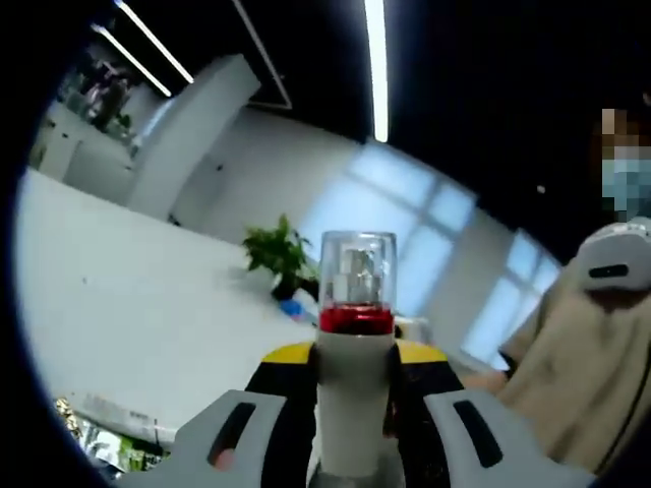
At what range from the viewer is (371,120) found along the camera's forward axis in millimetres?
2475

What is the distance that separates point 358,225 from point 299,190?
0.834 m

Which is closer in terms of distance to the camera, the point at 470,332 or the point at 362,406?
the point at 362,406

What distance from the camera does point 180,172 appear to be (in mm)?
1997

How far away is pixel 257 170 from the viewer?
2574mm

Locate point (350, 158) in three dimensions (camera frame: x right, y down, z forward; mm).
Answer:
(51, -1152, 2527)

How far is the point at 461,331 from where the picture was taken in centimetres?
210.6

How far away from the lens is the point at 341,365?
8.8 cm

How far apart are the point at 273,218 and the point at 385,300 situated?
2.577m

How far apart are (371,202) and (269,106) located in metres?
2.335

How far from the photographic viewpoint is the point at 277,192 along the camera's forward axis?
2513mm

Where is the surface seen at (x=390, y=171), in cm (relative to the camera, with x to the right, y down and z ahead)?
(53.1, -96.1, 246.6)

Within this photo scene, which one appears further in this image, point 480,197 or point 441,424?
point 480,197

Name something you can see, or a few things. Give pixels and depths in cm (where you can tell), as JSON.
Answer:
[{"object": "white bottle", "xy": [356, 406], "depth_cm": 8.7}, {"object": "potted plant", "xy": [281, 254], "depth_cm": 99.2}, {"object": "white tabletop", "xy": [132, 305]}]

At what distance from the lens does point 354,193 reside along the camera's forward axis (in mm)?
2456

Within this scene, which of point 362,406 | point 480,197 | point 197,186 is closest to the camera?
point 362,406

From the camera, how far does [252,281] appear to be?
3.542ft

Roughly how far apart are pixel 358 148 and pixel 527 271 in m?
2.745
